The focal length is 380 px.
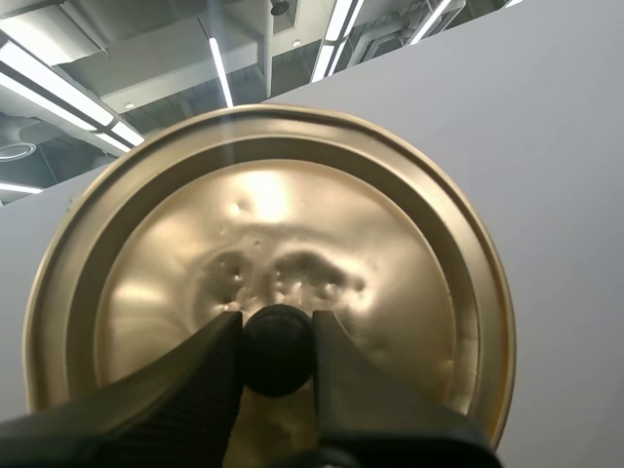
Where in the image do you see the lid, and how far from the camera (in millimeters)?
(274, 215), 144 millimeters

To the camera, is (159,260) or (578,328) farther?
(578,328)

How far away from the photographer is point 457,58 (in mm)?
229

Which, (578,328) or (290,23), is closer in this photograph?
(578,328)

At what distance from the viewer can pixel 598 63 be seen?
23.6 centimetres

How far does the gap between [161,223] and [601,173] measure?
9.52 inches

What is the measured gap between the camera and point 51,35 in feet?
1.51

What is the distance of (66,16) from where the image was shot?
0.44 meters

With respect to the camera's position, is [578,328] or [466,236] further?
[578,328]

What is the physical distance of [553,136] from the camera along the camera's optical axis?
22.5 centimetres

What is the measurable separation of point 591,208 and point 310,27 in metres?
0.42

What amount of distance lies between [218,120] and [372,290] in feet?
0.28

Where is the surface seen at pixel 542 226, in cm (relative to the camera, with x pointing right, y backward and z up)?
(12.9, -21.7, 0.4)

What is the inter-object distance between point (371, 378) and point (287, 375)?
1.82 inches

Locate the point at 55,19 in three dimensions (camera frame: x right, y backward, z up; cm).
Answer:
(-31.3, -44.6, 25.5)

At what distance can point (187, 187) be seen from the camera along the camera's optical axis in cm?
14.4

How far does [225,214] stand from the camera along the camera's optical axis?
143mm

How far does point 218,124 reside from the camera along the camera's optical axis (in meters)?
0.14
